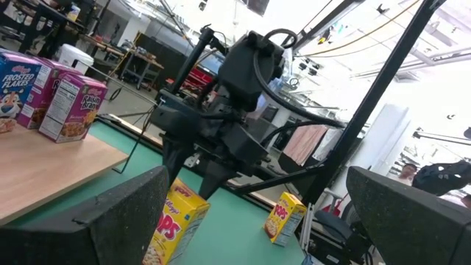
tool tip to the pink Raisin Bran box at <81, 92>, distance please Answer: about 43.1 cm
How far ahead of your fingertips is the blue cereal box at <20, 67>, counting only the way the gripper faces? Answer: about 26.3 cm
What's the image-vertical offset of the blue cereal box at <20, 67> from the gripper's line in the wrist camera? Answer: up: 3.0 cm
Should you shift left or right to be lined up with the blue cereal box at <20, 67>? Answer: left
